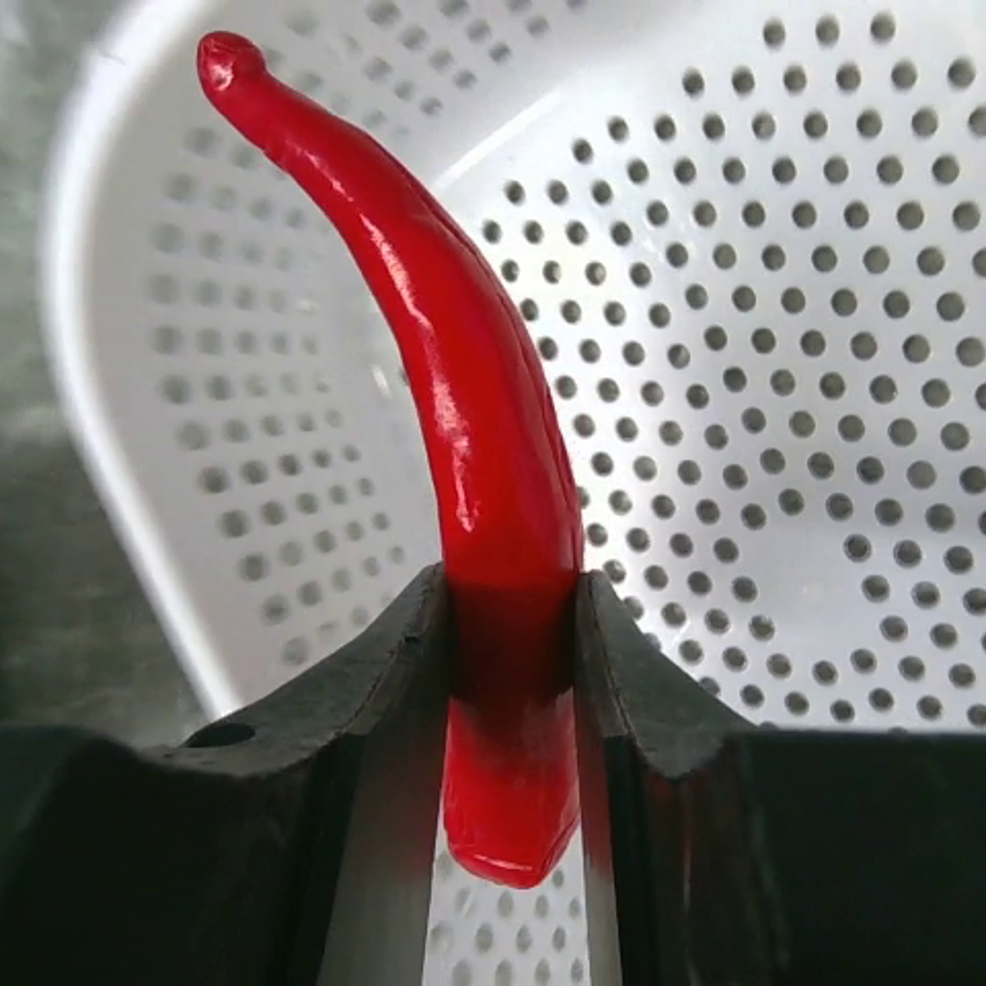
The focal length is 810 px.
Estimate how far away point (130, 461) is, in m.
0.178
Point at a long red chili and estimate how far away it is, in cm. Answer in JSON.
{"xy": [506, 487], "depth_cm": 12.6}
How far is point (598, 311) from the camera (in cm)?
22.0
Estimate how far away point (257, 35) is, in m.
0.160
